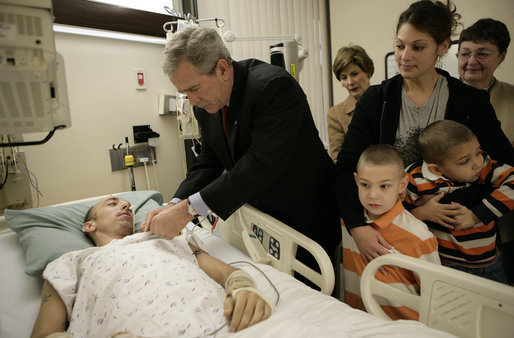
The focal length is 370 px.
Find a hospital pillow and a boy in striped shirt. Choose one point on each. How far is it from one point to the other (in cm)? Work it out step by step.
Hospital pillow: pixel (64, 227), depth ≈ 128.5 cm
Boy in striped shirt: pixel (390, 226), depth ≈ 100.3 cm
Gap across the image ≈ 102.6 cm
Depth gap = 128.5 - 100.3 = 28.2 cm
Total distance = √(gap across the image² + depth gap²) = √(102.6² + 28.2²) = 106.4 cm
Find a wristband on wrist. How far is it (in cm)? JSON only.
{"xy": [254, 291], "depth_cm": 89.5}
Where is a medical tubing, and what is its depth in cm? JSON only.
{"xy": [262, 273], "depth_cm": 108.4}
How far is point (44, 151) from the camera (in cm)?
159.5
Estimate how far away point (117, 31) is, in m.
1.684
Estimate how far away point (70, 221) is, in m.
1.318
